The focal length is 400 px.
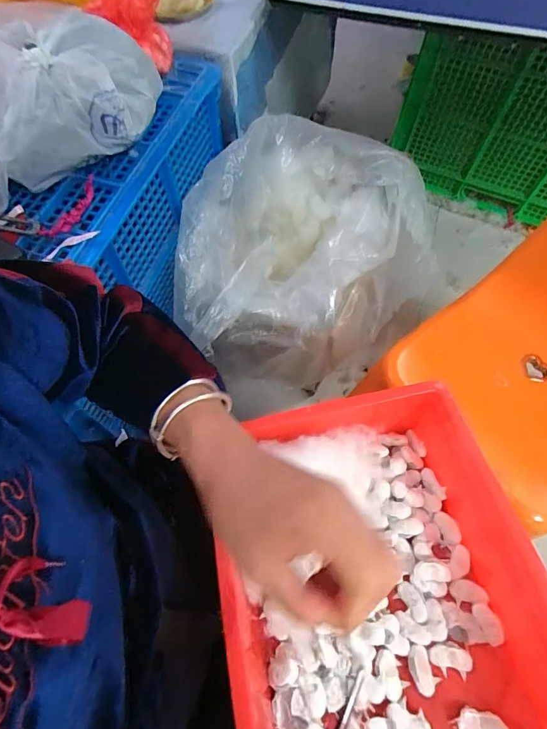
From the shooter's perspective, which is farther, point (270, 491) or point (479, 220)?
point (479, 220)

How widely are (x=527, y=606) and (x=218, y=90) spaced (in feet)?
2.465

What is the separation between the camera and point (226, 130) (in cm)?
69.9

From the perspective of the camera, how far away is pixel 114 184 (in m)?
0.501

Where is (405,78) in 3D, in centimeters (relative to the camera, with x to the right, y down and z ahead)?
(43.2, -95.3, 129.2)

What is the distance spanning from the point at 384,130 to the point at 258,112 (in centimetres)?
80.4

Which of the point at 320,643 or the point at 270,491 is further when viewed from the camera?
the point at 320,643

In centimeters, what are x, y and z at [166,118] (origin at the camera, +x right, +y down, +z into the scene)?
(-16.1, -36.8, 56.3)

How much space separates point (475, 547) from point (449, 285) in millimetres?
835

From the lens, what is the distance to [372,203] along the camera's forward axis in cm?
77.3

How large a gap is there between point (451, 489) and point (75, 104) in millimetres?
594

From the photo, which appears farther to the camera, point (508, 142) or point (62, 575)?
point (508, 142)

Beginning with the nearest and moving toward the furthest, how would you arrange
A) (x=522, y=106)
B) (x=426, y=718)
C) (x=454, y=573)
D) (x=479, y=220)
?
(x=426, y=718) → (x=454, y=573) → (x=522, y=106) → (x=479, y=220)

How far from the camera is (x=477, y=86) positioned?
3.188ft

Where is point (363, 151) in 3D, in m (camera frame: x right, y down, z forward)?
(0.165, -0.403, 0.735)

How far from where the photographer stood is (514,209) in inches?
45.29

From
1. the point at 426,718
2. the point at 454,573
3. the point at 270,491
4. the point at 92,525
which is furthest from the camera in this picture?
the point at 454,573

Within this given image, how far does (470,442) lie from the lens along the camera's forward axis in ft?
1.323

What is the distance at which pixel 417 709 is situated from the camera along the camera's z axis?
35.3 centimetres

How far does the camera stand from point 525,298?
26.38 inches

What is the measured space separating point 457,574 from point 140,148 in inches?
24.85

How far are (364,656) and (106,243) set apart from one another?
18.77 inches

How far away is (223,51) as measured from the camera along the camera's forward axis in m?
0.682
